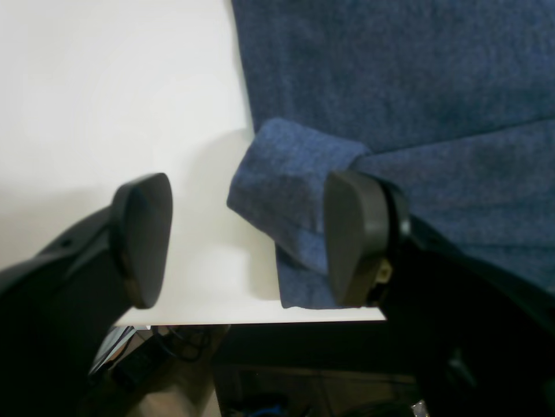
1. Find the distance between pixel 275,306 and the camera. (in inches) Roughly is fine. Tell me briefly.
Judging by eye, pixel 275,306 is 8in from the camera.
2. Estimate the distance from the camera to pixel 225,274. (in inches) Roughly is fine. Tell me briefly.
Pixel 225,274 sits 8in from the camera.
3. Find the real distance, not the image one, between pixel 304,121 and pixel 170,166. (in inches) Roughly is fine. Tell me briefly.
Pixel 304,121 and pixel 170,166 are 3in apart.
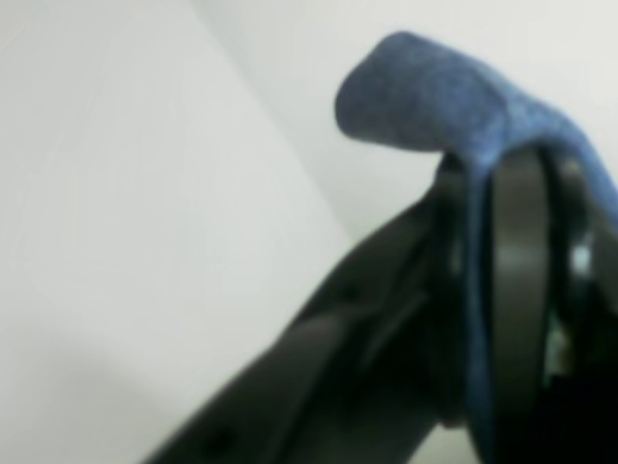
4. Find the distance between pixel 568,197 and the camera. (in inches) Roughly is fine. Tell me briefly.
Judging by eye, pixel 568,197 is 4in from the camera.
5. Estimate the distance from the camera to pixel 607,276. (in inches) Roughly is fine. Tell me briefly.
Pixel 607,276 sits 3in from the camera.
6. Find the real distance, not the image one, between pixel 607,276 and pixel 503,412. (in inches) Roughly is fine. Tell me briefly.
Pixel 607,276 and pixel 503,412 are 1in apart.
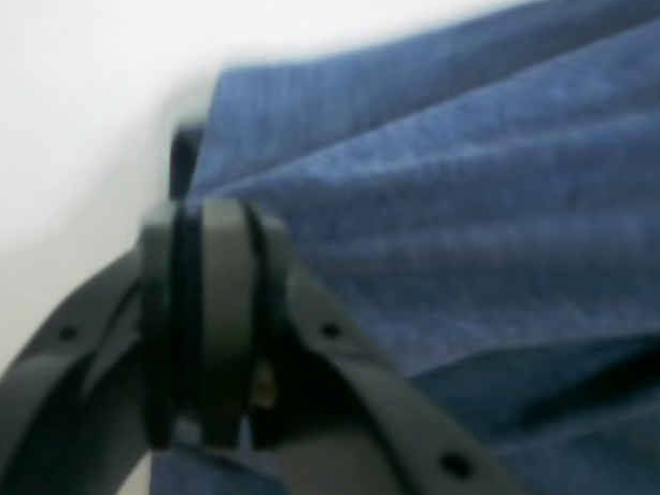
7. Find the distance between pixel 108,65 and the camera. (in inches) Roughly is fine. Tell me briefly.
Judging by eye, pixel 108,65 is 8in from the camera.
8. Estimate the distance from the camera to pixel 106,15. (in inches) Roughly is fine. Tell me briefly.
Pixel 106,15 sits 8in from the camera.
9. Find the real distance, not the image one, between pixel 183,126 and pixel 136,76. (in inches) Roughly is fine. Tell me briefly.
Pixel 183,126 and pixel 136,76 are 1in apart.
